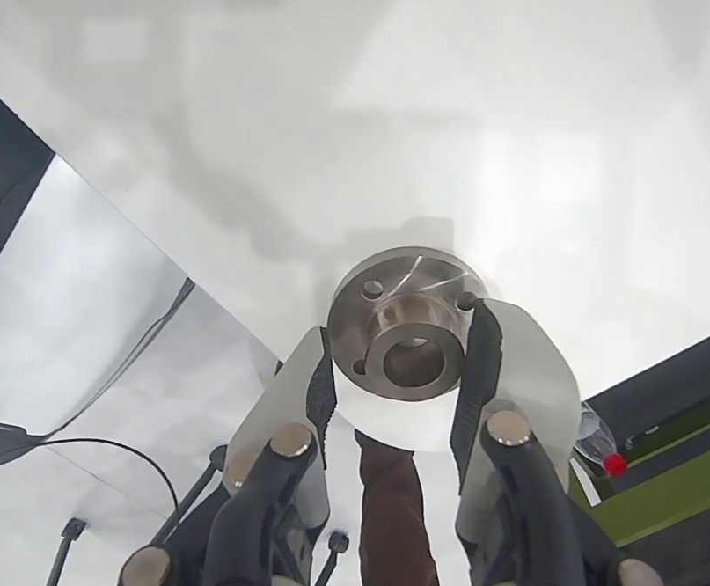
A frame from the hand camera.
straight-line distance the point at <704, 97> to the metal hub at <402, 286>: 9.8 cm
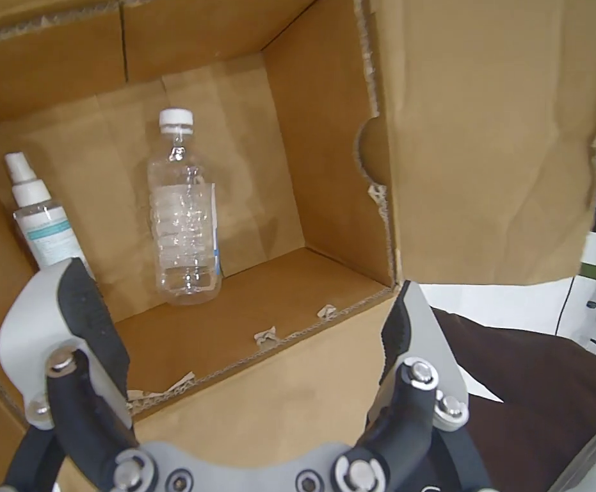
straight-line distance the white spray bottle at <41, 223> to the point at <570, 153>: 38.5 cm
